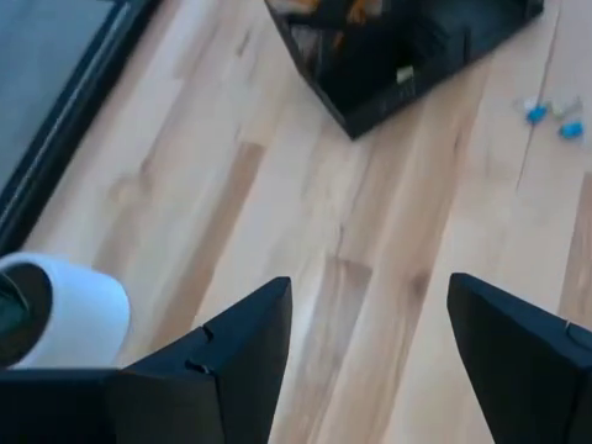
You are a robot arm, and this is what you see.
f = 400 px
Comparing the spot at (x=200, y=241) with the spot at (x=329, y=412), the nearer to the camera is the spot at (x=329, y=412).
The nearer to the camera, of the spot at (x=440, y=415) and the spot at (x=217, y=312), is the spot at (x=440, y=415).
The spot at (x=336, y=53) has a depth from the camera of 358 millimeters.
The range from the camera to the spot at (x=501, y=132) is 312 millimeters.
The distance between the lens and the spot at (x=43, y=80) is 1906 millimeters.
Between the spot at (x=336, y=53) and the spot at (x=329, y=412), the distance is 298 millimeters.
